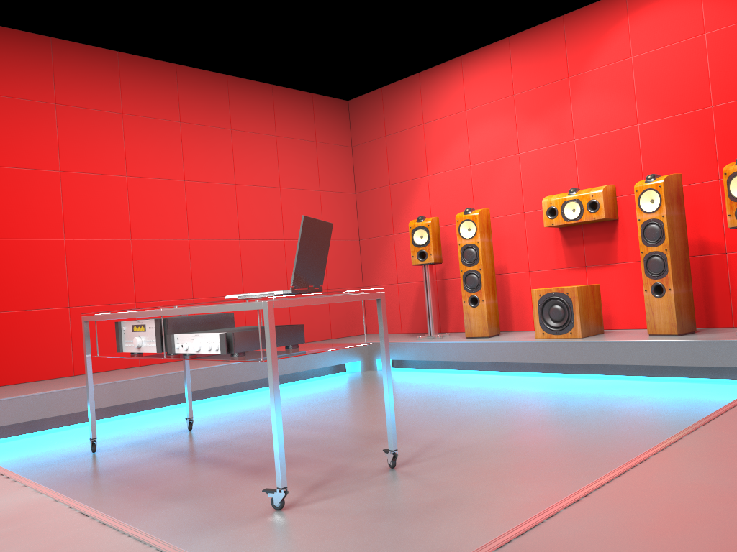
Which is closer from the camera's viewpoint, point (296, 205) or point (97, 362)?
point (97, 362)

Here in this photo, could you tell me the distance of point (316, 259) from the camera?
8.23ft

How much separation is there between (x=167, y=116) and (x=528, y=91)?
301 cm

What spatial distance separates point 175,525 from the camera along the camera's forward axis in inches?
78.5

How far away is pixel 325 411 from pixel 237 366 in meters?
1.16

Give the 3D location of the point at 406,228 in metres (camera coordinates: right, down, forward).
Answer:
(0.37, -0.47, 6.30)

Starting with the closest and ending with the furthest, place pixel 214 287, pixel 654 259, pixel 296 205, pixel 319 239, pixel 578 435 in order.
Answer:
pixel 319 239
pixel 578 435
pixel 654 259
pixel 214 287
pixel 296 205

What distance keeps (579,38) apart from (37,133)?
13.5ft

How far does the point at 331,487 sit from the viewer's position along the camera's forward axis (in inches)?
88.7

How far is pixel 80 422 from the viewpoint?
13.3 ft

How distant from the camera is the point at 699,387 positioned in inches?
141

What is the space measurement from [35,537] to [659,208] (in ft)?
12.7

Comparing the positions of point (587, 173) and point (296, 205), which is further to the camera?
point (296, 205)

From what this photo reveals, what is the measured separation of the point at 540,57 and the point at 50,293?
4189 millimetres

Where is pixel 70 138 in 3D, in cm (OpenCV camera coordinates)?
(-222, -102, 474)

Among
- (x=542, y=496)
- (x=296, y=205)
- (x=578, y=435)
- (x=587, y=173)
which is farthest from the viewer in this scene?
(x=296, y=205)

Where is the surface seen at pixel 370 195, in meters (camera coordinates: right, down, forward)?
(0.02, -0.84, 6.63)

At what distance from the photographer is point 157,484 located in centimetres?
247

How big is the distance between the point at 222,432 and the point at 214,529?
4.95ft

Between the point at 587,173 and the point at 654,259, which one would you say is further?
the point at 587,173

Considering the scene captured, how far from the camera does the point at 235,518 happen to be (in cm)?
201

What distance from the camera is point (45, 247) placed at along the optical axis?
15.0 ft

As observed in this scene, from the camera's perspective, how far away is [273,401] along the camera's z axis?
2.05 meters
